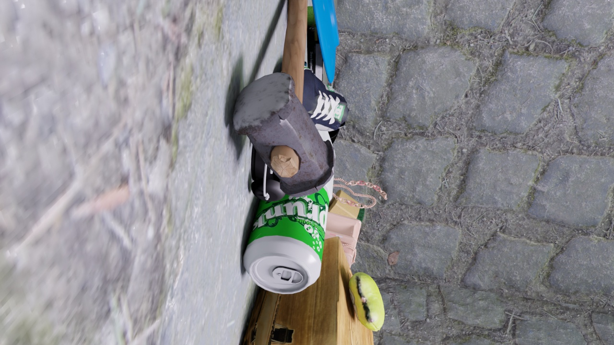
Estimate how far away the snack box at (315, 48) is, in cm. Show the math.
Endpoints: (312, 6), (314, 73)
Actual size ≈ 11.9 cm
Apparent size = √((314 - 312)² + (73 - 6)²) = 67 px
Focal length ≈ 440 px
Distance = focal length · actual size / apparent size = 440 · 11.9 / 67 = 78.1 cm
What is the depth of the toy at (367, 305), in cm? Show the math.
Endpoints: (358, 271), (376, 331)
Actual size ≈ 9.8 cm
Apparent size = √((376 - 358)² + (331 - 271)²) = 63 px
Distance = focal length · actual size / apparent size = 440 · 9.8 / 63 = 68.4 cm
